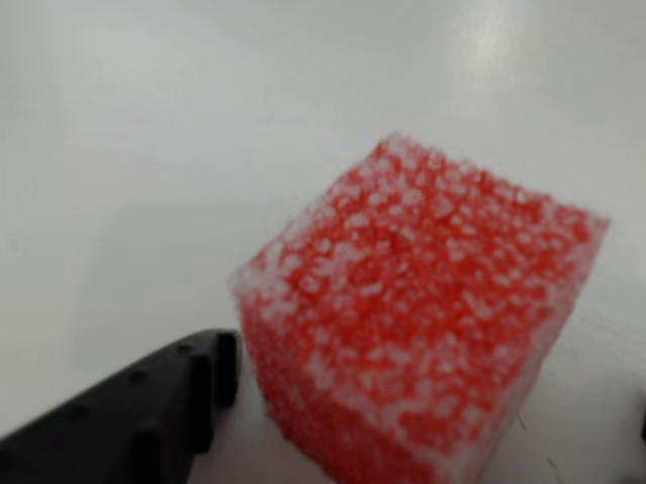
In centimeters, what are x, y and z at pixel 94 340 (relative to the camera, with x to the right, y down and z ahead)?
(-4.9, 2.0, 12.6)

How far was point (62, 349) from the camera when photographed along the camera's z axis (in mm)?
126

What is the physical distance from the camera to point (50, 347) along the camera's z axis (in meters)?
0.13

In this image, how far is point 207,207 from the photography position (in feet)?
0.45

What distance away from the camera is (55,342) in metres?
0.13

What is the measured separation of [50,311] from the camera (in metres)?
0.13

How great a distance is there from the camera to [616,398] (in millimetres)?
115

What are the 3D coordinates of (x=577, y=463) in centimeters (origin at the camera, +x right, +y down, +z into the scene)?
(4.0, 3.8, 11.0)

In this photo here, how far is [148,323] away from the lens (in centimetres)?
12.7

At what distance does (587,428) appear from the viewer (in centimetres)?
11.3
